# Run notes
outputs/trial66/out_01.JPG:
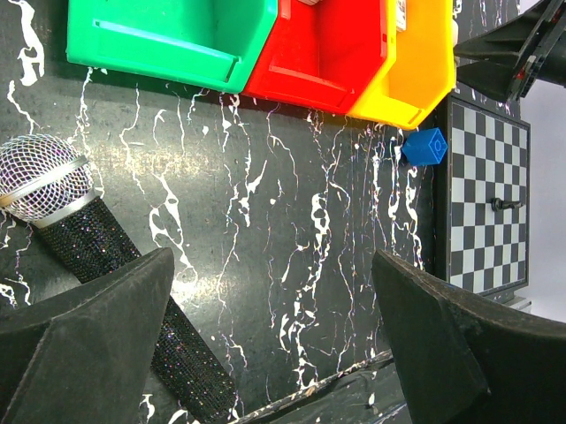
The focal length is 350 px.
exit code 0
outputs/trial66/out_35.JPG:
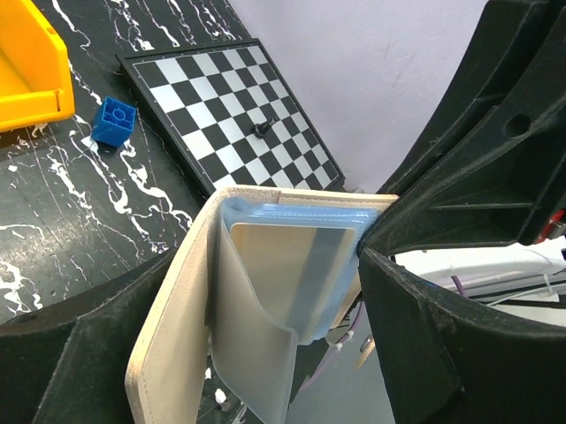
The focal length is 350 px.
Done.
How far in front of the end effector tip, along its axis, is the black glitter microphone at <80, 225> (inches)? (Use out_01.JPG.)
About 1.6 inches.
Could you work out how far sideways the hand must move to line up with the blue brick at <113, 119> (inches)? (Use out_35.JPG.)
6.7 inches to the left.
